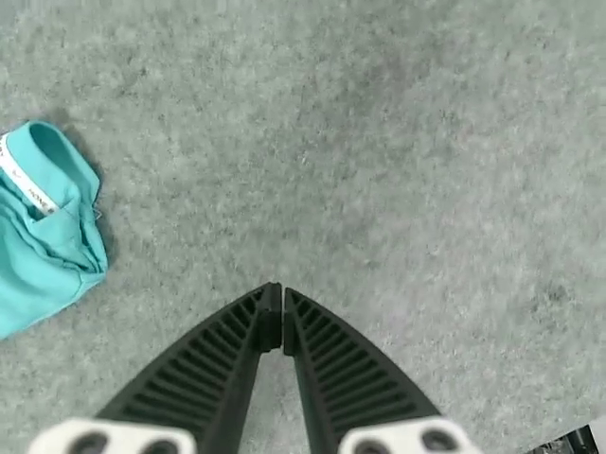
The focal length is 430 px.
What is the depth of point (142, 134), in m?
0.268
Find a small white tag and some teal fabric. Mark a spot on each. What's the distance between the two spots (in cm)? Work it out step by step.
Small white tag: at (34, 194), depth: about 24.4 cm
Teal fabric: at (53, 257), depth: about 24.6 cm
Difference across the image: about 3.8 cm
Depth difference = 24.6 - 24.4 = 0.2 cm
Straight-line distance = sqrt(difference across the image^2 + depth difference^2) = sqrt(3.8^2 + 0.2^2) = 3.8 cm
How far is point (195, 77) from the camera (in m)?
0.269
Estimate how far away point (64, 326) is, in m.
0.271
